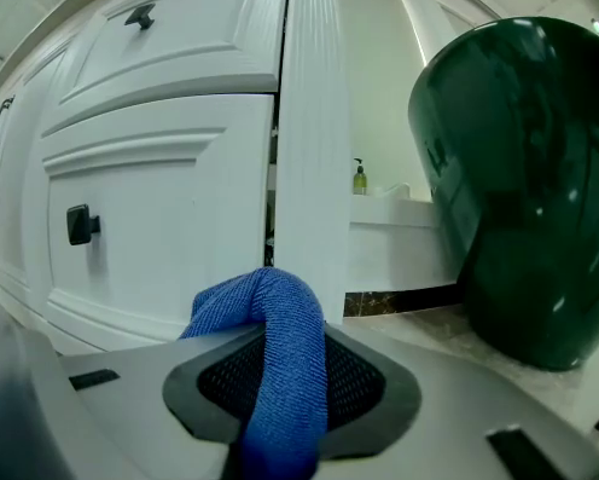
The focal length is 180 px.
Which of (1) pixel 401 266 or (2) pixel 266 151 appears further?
(1) pixel 401 266

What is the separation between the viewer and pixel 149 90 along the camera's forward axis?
90mm

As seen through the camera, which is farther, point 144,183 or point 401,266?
point 401,266

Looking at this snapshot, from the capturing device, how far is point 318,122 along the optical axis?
0.105m

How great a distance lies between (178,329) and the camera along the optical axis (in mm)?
116

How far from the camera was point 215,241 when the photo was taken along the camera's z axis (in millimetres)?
112

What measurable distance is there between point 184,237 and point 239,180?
0.177 ft

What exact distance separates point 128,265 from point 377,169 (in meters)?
0.903

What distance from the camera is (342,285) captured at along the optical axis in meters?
0.117

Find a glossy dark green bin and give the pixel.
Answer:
(538,196)

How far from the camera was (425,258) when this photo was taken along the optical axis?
0.635 meters

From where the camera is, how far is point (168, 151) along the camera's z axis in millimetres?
102

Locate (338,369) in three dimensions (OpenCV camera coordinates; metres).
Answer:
(0.019, 0.062, 0.077)

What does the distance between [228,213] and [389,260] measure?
640 mm

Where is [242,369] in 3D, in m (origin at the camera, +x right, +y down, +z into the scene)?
(-0.026, 0.059, 0.072)

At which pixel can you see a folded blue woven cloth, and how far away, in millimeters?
(283,383), 78 millimeters

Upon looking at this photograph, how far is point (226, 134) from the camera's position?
0.103 m

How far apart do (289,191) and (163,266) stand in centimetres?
10.3

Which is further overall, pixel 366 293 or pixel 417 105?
pixel 366 293
